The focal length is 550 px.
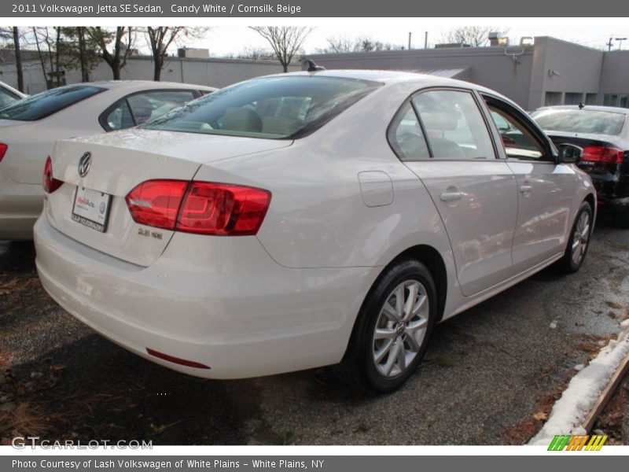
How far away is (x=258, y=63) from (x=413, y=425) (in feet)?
123

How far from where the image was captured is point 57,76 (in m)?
24.0

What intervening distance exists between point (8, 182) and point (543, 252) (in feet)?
13.5

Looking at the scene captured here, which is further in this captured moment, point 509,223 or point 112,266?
point 509,223

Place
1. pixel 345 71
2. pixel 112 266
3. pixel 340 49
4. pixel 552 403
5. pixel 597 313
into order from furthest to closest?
1. pixel 340 49
2. pixel 597 313
3. pixel 345 71
4. pixel 552 403
5. pixel 112 266

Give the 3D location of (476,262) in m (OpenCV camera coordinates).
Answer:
(0.98, 0.16, 3.30)

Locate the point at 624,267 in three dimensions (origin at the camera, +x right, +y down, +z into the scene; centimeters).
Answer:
(308, 31, 542)

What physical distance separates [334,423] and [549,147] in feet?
9.35

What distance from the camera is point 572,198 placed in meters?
4.50

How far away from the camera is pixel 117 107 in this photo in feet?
16.1

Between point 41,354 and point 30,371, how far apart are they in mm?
198

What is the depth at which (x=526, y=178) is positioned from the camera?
3.73 meters

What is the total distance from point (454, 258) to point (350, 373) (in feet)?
3.02

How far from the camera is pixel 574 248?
4883 millimetres

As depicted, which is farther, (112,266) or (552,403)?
(552,403)

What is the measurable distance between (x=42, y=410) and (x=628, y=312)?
13.3ft

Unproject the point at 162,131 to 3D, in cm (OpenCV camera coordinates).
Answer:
(-78, -54, 281)

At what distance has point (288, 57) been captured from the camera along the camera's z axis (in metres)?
38.3

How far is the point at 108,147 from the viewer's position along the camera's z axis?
8.11 ft

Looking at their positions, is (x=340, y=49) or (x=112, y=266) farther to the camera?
(x=340, y=49)

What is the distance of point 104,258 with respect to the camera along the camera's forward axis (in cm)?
237

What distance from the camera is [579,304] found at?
435 cm

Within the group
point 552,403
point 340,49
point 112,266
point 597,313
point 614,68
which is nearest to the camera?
point 112,266
